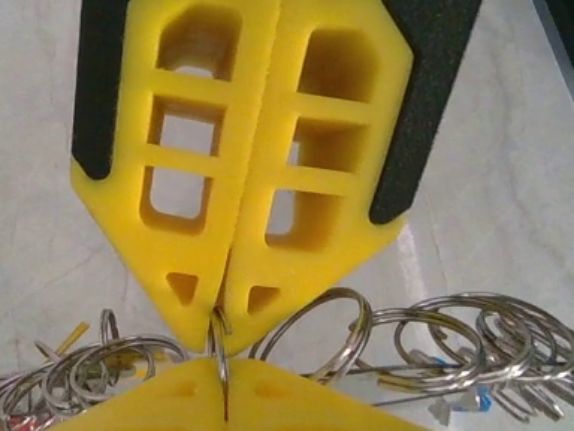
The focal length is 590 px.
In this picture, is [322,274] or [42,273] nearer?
[322,274]

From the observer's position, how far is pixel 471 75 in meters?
0.318

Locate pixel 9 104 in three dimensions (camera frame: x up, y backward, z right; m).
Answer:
(0.054, -0.269, -0.134)

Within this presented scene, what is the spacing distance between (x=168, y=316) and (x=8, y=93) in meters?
0.226

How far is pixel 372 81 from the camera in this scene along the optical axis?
3.20 inches

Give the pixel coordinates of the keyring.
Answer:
[217,350]

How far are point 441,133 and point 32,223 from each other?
202 mm

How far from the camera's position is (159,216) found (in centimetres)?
8.9

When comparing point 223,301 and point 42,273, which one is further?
point 42,273

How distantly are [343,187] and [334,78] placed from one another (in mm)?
17

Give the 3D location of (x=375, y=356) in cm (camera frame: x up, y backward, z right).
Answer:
(-5.9, -25.7, 3.7)

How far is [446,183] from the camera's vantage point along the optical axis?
292 millimetres

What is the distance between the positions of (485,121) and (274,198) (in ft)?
0.796

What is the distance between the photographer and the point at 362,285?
0.877 ft

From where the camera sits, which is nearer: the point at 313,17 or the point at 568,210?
the point at 313,17

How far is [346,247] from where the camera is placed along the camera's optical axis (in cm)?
9.1

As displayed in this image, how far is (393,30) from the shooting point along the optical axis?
0.078 m

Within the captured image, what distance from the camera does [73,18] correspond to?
29.1 centimetres
